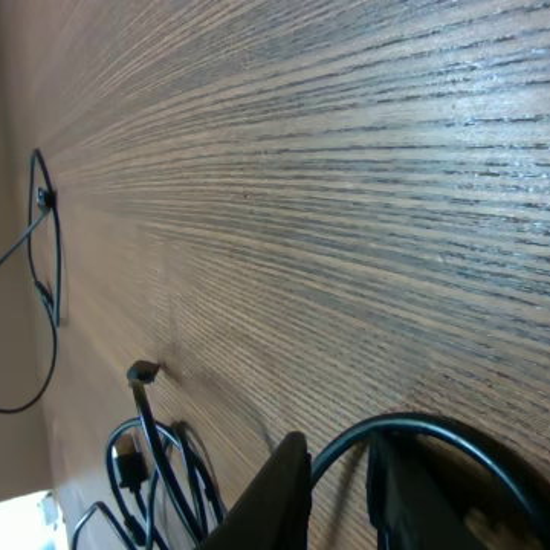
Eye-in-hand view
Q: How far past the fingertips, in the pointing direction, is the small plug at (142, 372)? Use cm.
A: 9.6
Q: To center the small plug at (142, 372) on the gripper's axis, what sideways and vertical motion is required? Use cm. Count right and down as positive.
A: (-8.5, 5.0)
